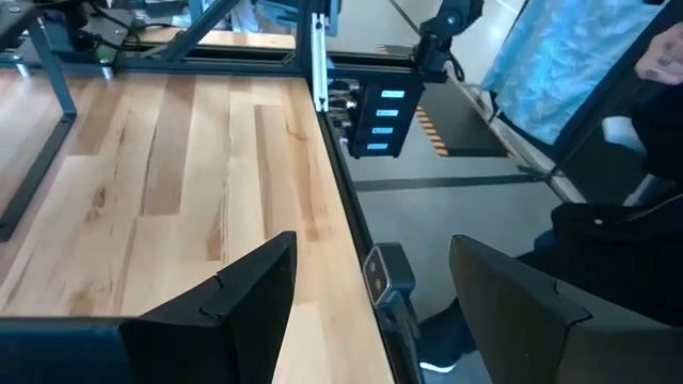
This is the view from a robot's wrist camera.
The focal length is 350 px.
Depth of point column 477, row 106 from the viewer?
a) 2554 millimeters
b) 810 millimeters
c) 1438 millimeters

a

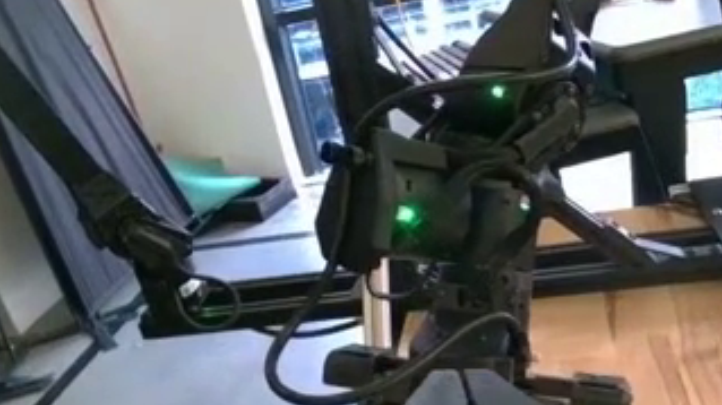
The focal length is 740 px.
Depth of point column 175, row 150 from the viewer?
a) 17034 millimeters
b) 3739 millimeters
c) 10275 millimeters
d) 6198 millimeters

b

